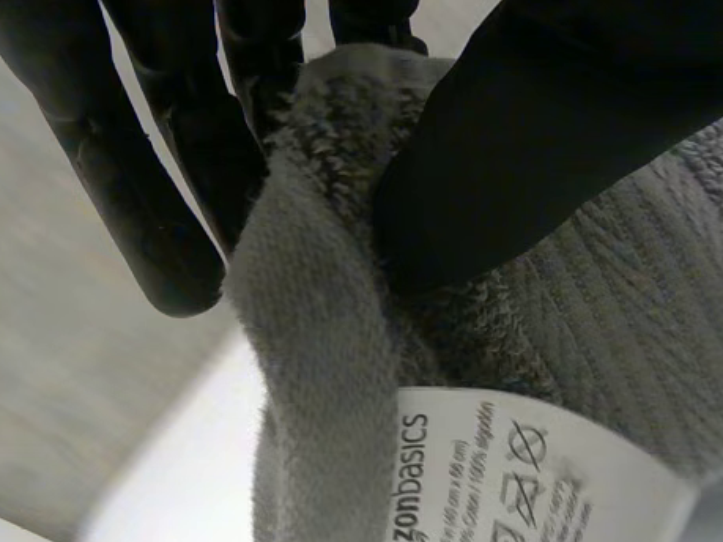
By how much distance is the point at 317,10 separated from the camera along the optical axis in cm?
64.9

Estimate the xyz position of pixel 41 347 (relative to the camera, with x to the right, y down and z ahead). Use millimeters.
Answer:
(-309, 74, 586)

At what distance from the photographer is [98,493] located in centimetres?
63.5

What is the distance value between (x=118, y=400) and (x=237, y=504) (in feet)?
0.75

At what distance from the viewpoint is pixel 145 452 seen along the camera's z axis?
63.3 centimetres

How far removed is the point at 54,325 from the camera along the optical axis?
1.929 ft

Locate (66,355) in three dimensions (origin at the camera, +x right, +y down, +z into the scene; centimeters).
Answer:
(-29.1, 8.3, 59.8)

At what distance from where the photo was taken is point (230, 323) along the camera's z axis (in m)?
0.67

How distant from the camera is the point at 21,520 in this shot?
1.968 feet

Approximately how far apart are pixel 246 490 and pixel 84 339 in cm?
25.0

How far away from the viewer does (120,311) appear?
0.61m

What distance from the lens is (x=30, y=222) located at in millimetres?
563

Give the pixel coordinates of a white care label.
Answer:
[522,531]

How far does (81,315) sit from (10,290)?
6.6 cm
